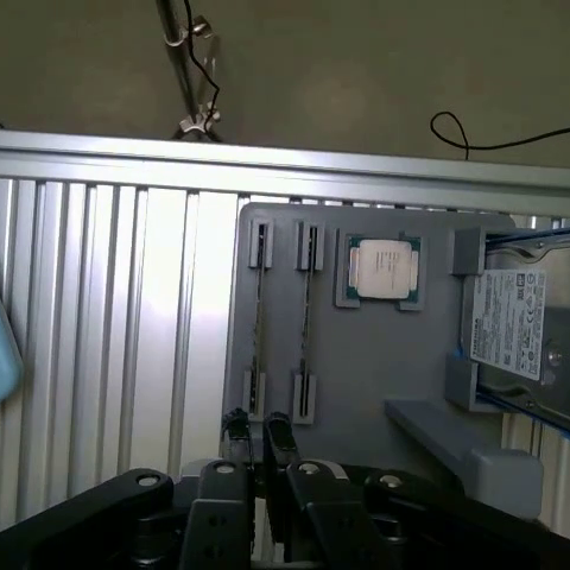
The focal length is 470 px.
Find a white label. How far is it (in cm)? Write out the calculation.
Location: (508, 296)
Endpoints: (505, 369), (511, 269)
Span in the image = √((511 − 505)² + (369 − 269)²) = 100 px
Actual span ≈ 6.0 cm
Distance = focal length × actual span ÷ span in the image = 470 × 6.0 ÷ 100 = 28.2 cm
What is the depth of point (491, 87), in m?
1.184
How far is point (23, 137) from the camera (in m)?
0.360
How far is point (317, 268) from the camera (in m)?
0.327
